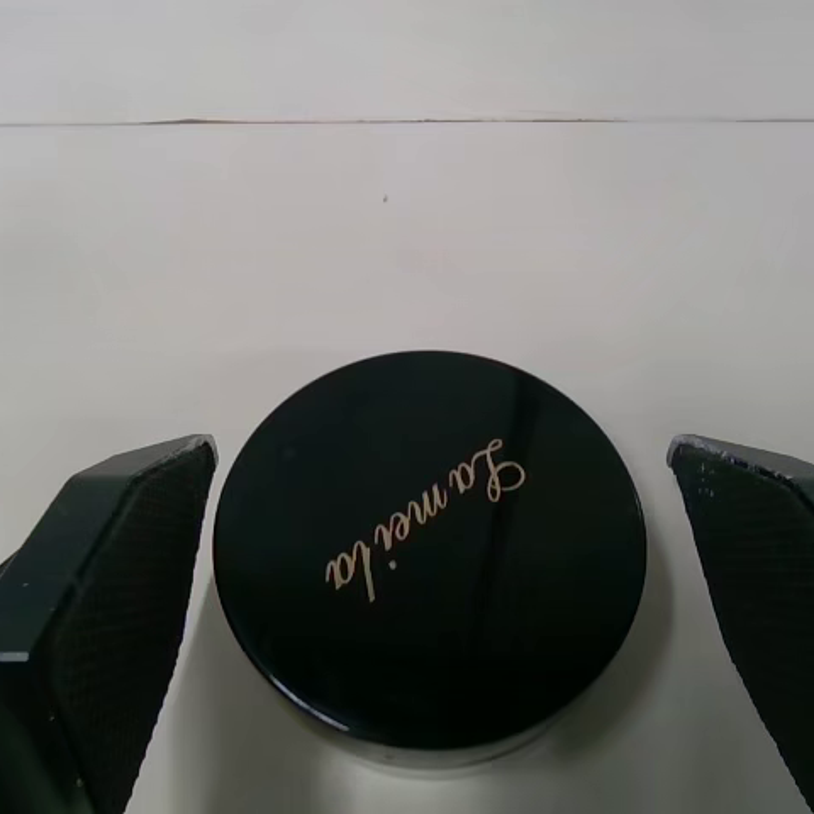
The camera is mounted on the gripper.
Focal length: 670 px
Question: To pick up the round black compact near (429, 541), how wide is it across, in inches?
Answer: 2.0 inches

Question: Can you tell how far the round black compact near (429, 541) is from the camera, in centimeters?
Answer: Close to 8.2 centimeters.

